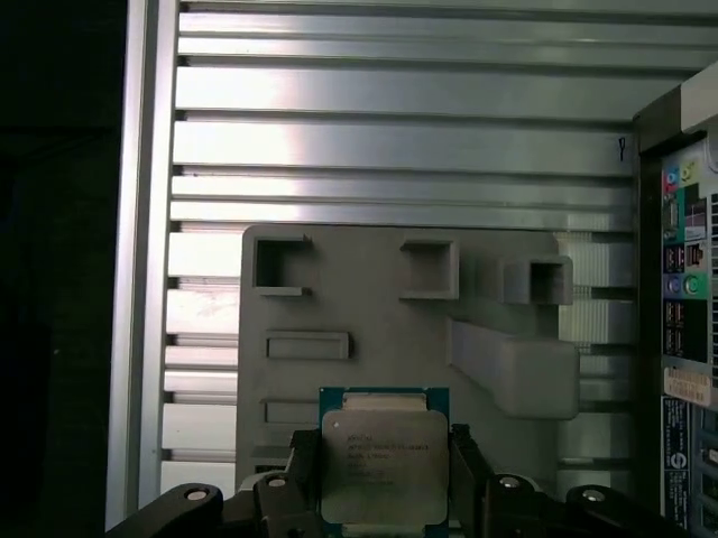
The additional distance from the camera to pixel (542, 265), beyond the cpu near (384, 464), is 13.4 cm.
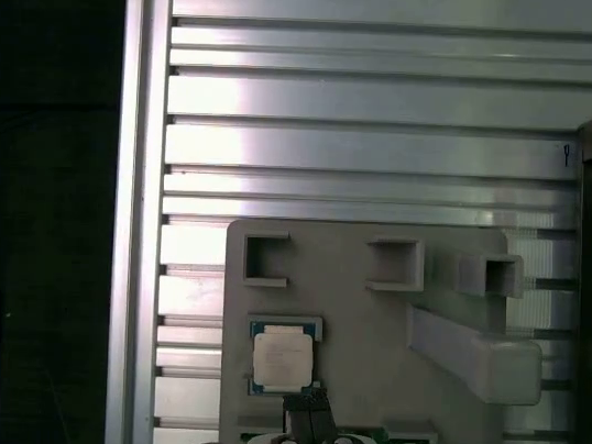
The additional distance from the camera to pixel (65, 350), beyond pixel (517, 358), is 95.0 cm.
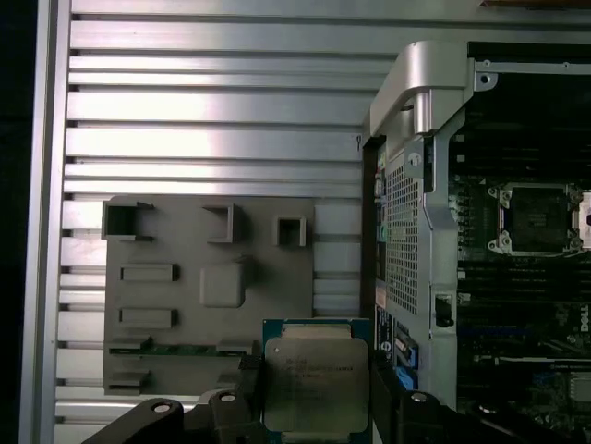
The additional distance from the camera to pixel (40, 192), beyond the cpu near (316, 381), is 24.6 cm.
